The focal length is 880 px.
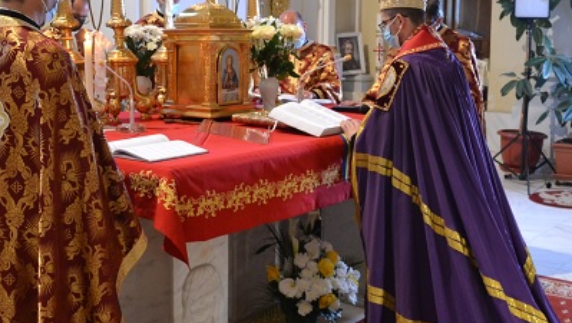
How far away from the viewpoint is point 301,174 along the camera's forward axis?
166 inches

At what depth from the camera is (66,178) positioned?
3125 mm

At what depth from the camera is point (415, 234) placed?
13.5 ft

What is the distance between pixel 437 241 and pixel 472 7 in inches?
355

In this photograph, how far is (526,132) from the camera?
10.2 metres

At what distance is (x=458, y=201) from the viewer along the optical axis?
13.2 feet

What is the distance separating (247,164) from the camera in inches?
154

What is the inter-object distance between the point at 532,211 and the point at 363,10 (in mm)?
5520

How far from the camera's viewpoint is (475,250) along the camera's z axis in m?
3.97

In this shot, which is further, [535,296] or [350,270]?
[350,270]

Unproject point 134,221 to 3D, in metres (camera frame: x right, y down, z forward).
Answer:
(-0.58, 0.23, 3.33)

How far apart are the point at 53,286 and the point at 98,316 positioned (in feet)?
0.74

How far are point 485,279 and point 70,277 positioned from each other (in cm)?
185

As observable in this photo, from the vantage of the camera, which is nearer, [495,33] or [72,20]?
[72,20]

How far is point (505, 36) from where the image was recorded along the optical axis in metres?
11.6

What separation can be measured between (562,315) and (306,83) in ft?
7.62

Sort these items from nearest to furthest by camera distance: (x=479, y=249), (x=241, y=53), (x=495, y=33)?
(x=479, y=249)
(x=241, y=53)
(x=495, y=33)

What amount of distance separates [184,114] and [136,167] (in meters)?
1.17

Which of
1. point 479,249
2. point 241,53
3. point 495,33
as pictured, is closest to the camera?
point 479,249

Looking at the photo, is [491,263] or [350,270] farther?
[350,270]

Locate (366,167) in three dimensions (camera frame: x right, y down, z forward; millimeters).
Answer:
(384, 27, 4212)

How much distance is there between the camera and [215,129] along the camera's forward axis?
4.40 metres

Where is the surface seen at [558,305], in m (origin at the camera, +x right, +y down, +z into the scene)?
(1.80, 0.95, 5.81)
